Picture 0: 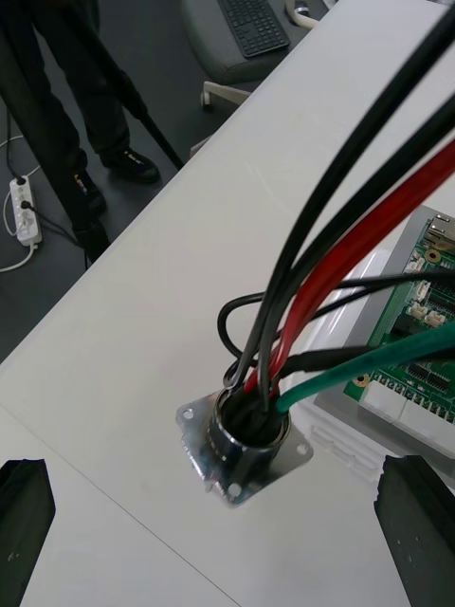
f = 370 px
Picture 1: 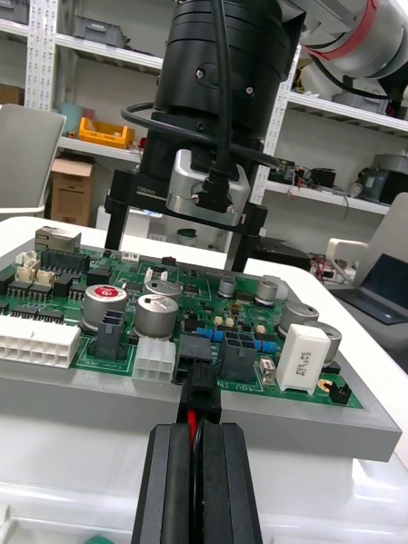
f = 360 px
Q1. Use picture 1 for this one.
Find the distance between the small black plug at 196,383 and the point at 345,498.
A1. Looks like 8.8 cm.

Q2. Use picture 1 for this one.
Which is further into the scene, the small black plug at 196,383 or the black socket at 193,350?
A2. The black socket sits farther back.

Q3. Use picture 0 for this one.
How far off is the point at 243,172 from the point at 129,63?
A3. Estimated: 160.0 cm.

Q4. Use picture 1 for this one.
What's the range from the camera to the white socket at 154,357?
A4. I'd estimate 12.9 cm.

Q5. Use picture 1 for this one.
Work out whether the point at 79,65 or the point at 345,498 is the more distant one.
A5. The point at 79,65, I'd say.

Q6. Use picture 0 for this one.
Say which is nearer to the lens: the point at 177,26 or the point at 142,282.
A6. The point at 142,282 is in front.

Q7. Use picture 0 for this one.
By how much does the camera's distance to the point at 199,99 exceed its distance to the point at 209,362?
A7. Just about 118.3 cm.

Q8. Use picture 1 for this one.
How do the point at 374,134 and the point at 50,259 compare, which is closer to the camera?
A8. That's the point at 50,259.

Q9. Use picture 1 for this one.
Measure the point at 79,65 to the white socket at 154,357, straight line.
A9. Looks like 274.4 cm.

